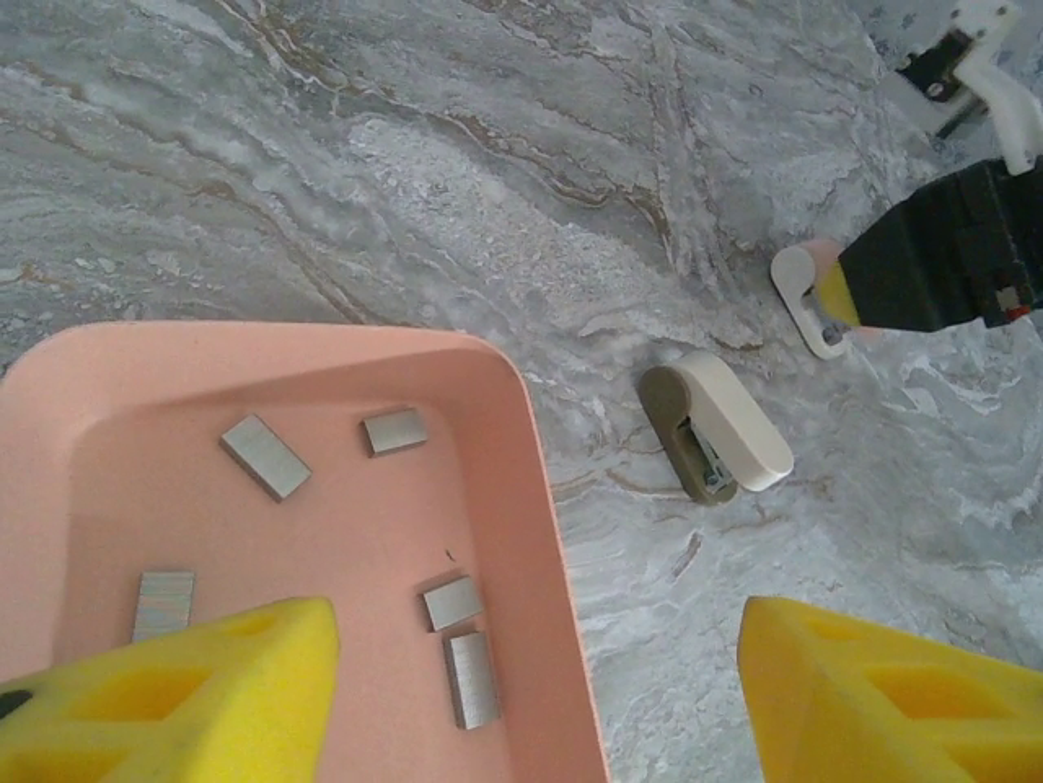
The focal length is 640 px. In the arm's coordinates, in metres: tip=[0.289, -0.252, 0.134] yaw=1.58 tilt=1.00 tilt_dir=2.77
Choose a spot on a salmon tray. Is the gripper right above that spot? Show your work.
Salmon tray: pixel (294, 340)
Going straight down, the gripper lands at: (338, 666)
Gap right in the picture ≈ -0.033 m
Gap up in the picture ≈ 0.077 m
Picture right, in the arm's axes = (cos(yaw), sin(yaw)) = (cos(1.58), sin(1.58)) = (-0.009, 1.000)
Picture up, in the arm's axes = (-sin(yaw), cos(yaw)) = (-1.000, -0.009)
Move = gap right × picture right + gap up × picture up = -0.033 × (-0.009, 1.000) + 0.077 × (-1.000, -0.009) = (-0.077, -0.034) m
New position = tip + move = (0.289, -0.252) + (-0.077, -0.034) = (0.212, -0.286) m
Length of the move = √((-0.077)² + (-0.034)²) = 0.084 m
Lined up (within 0.02 m)? 0.084 ≥ 0.02, so no
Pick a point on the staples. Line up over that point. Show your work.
Staples: pixel (266, 455)
Going straight down, the gripper lands at: (338, 666)
Gap right in the picture ≈ -0.031 m
Gap up in the picture ≈ 0.056 m
Picture right, in the arm's axes = (cos(yaw), sin(yaw)) = (cos(1.58), sin(1.58)) = (-0.009, 1.000)
Picture up, in the arm's axes = (-sin(yaw), cos(yaw)) = (-1.000, -0.009)
Move = gap right × picture right + gap up × picture up = -0.031 × (-0.009, 1.000) + 0.056 × (-1.000, -0.009) = (-0.056, -0.032) m
New position = tip + move = (0.289, -0.252) + (-0.056, -0.032) = (0.233, -0.284) m
Length of the move = √((-0.056)² + (-0.032)²) = 0.064 m
Lined up before moving (within 0.02 m)? 0.064 ≥ 0.02, so no
